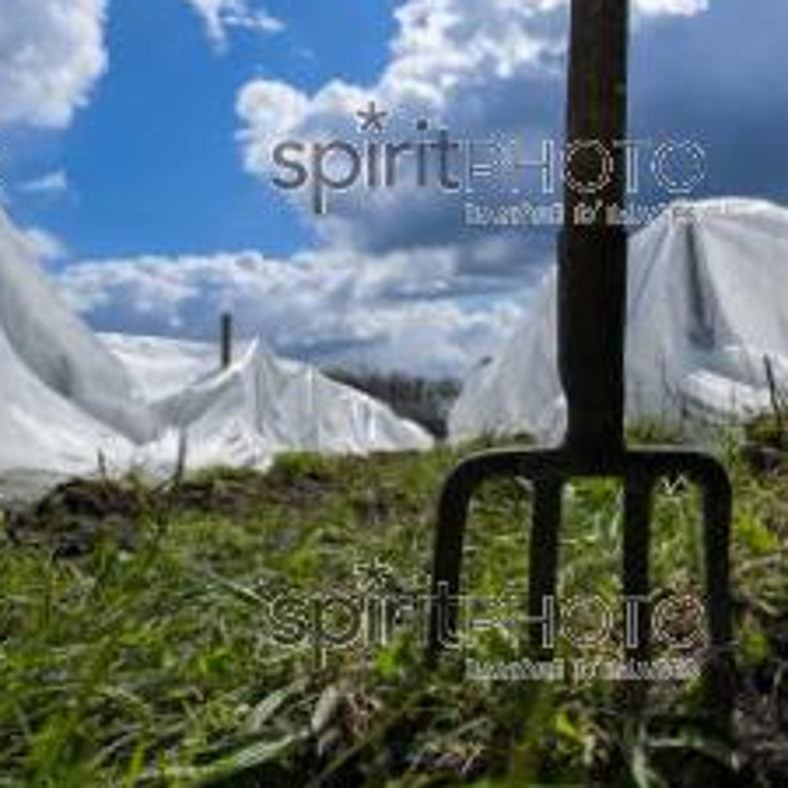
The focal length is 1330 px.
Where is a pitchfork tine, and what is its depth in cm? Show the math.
Pixel: (544, 565)
Endpoints: (541, 656), (548, 478)
Size in the image = sqrt((548 - 541)**2 + (656 - 478)**2) = 178 px
True size ~ 12.0 cm
Distance from the camera = focal length * true size / size in the image = 1330 * 12.0 / 178 = 89.7 cm
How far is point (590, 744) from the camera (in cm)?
72.8
